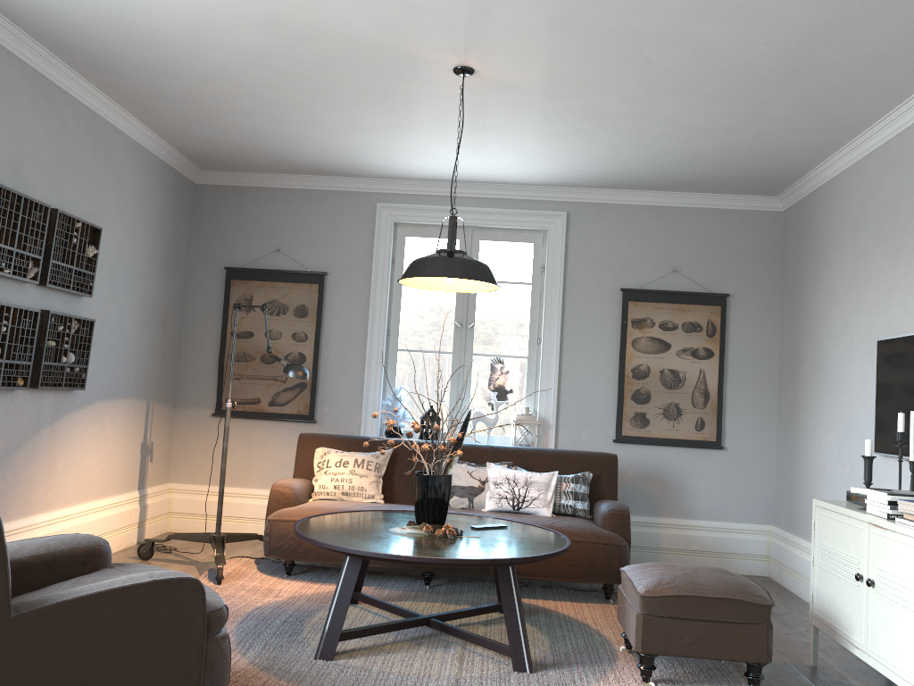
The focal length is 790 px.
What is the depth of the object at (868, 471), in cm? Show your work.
Edges: (866, 439), (865, 504)
Real size ≈ 27.9 cm
Size in the image = √((866 - 865)² + (504 - 439)²) = 65 px
Distance = focal length × real size / size in the image = 790 × 27.9 / 65 = 339.1 cm
